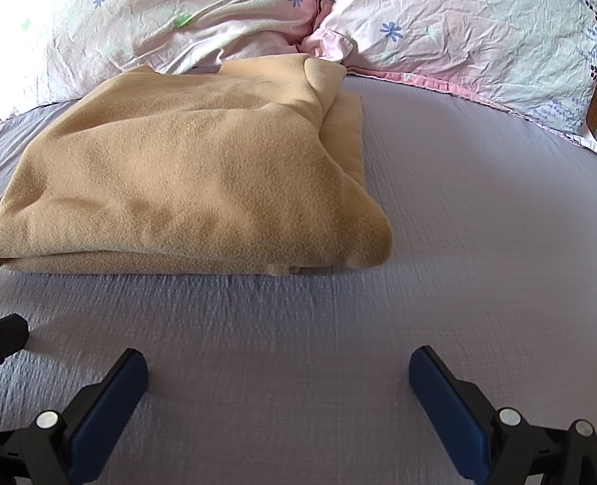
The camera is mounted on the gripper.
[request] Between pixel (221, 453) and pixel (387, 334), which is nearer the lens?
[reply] Pixel (221, 453)
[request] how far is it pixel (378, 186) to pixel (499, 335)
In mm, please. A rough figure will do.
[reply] Approx. 114 mm
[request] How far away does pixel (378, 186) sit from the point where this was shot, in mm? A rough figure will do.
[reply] Approx. 194 mm
